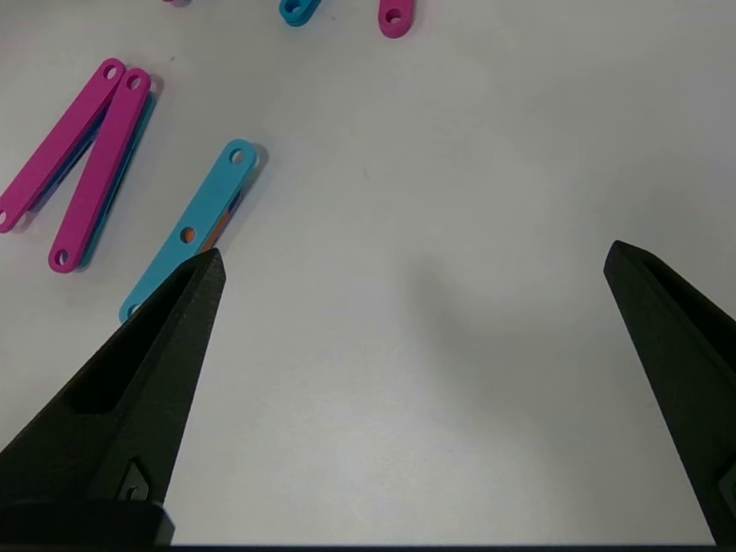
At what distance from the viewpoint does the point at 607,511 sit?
0.203 metres

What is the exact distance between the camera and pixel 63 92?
0.330 meters

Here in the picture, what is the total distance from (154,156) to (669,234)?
27.9cm

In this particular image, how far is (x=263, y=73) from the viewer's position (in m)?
0.292

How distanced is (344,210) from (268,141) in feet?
0.208

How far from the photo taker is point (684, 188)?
222 mm

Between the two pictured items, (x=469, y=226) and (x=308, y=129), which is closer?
(x=469, y=226)

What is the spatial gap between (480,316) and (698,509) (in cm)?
11.6

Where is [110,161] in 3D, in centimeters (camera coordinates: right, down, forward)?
(-15.0, -6.7, 29.3)

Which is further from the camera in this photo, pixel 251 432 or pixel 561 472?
pixel 251 432

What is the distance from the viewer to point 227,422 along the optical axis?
0.835 feet

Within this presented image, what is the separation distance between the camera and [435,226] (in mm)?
247

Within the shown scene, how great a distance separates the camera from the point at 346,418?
23.9 centimetres

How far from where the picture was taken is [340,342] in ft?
0.812

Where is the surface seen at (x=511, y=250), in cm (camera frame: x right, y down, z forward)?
(6.8, -1.2, 23.5)

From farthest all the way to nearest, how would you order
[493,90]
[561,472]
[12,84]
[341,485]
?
[12,84]
[493,90]
[341,485]
[561,472]

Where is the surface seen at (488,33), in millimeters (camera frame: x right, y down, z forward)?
(63, -127, 261)

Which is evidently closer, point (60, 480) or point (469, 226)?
point (60, 480)

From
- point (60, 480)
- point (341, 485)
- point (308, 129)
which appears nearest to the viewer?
point (60, 480)

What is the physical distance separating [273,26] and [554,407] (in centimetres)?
26.0

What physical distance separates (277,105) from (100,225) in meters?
0.128

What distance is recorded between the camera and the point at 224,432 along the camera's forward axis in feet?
0.832

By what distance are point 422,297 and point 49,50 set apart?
1.008 feet
